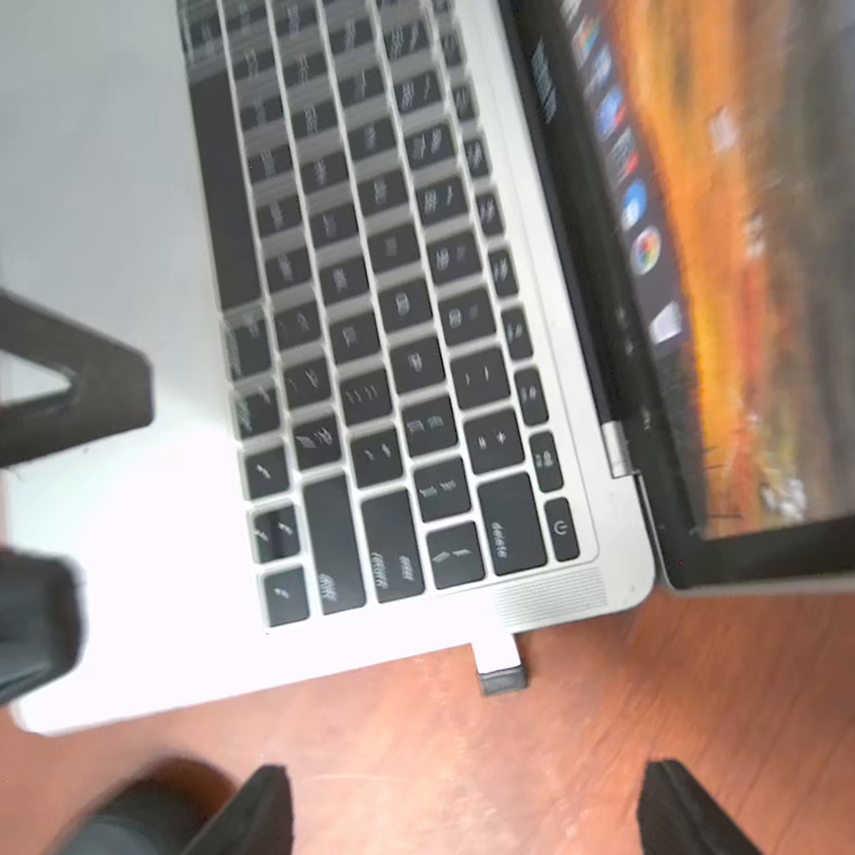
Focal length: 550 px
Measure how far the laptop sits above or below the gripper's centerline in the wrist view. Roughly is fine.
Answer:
Up by 0.06 m.
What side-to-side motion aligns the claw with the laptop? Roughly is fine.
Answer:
Right by 0.03 m.
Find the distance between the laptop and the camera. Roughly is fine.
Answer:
0.17 m.
